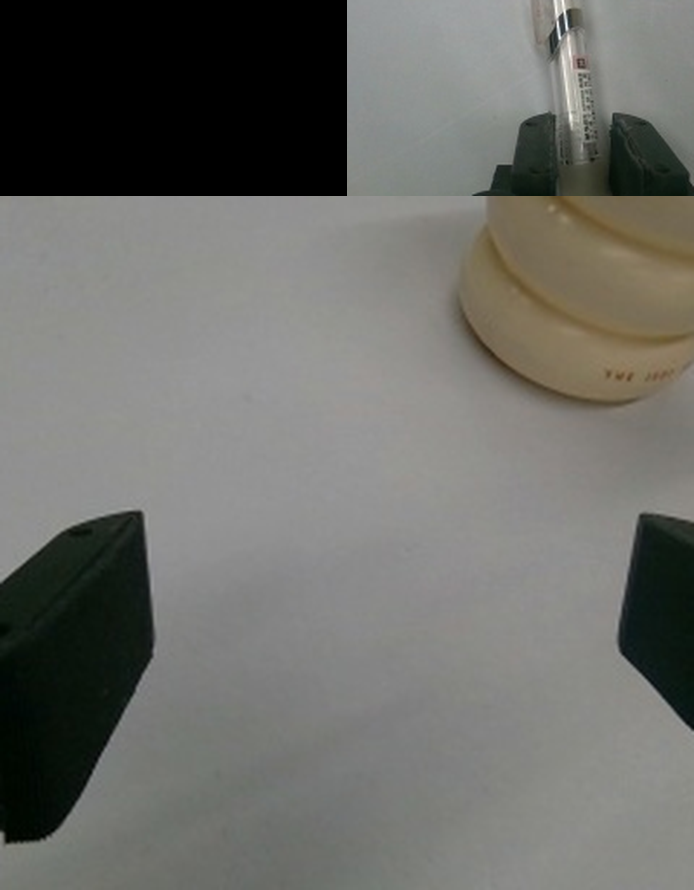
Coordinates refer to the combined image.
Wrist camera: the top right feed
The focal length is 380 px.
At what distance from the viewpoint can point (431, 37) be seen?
12.6cm

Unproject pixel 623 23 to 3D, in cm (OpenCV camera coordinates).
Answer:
(3.1, -2.2, 11.2)

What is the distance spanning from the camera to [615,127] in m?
0.09

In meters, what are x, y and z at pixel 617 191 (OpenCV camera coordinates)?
(0.022, 0.021, 0.083)

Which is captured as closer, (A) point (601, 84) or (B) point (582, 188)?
(B) point (582, 188)

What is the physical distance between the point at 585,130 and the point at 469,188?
47 millimetres

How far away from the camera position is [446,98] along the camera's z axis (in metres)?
0.12

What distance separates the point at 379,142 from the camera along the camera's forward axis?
126 mm

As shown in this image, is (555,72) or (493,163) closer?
(555,72)

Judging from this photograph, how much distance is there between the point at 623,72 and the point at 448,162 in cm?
6.1

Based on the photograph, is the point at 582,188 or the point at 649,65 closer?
the point at 582,188

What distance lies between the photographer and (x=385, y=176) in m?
0.12

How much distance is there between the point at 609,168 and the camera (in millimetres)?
89

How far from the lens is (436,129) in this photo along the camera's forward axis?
122mm

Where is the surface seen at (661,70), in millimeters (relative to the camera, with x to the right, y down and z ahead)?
(42, -8, 108)

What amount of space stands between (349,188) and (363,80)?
1.41 inches

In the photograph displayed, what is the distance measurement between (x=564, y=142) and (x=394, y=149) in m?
0.06

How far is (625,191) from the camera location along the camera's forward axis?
0.08 metres

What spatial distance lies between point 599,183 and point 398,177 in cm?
6.8

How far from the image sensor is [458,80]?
4.80 inches
